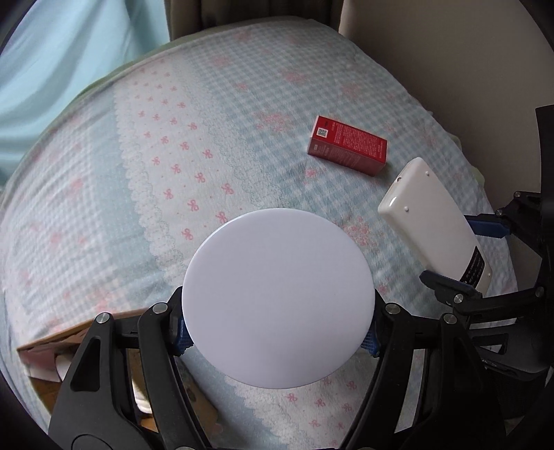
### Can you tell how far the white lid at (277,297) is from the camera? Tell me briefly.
6.4 centimeters or so.

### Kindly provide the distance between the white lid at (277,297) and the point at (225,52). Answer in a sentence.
It's about 48.8 centimeters.

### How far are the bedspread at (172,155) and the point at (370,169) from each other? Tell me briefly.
Straight line: 28.0 centimeters.

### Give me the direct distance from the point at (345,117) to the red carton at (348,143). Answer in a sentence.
I'd say 9.3 centimeters.

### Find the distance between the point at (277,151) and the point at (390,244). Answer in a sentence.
It's about 20.3 centimeters.

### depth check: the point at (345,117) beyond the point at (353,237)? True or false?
true

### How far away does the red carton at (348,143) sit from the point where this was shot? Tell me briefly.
Looks like 25.6 centimeters.

